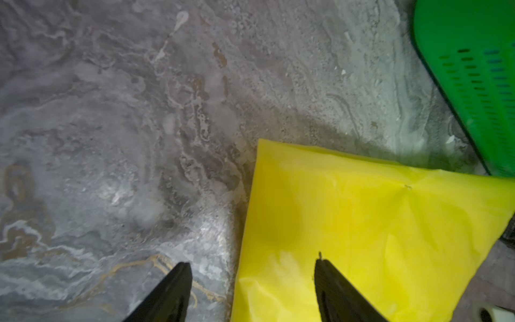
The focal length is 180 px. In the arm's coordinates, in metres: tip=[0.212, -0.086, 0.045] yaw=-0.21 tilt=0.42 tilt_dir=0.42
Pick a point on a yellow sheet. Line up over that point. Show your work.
Yellow sheet: at (406, 227)
Going straight down, the gripper lands at: (237, 230)
Offset right in the picture: about 0.151 m
Offset up in the picture: about -0.019 m
Picture right, in the arm's axes = (cos(yaw), sin(yaw)) = (cos(-0.21), sin(-0.21)) = (0.978, -0.208)
Picture up, in the arm's axes = (-sin(yaw), cos(yaw)) = (0.208, 0.978)
Move = offset right * picture right + offset up * picture up = 0.151 * (0.978, -0.208) + (-0.019) * (0.208, 0.978) = (0.144, -0.050) m
Target = tip + move = (0.212, -0.086) + (0.144, -0.050) = (0.356, -0.136) m
Distance to move = sqrt(0.144^2 + (-0.050)^2) = 0.152 m
Lined up before the move (within 0.02 m)? 0.152 >= 0.02, so no
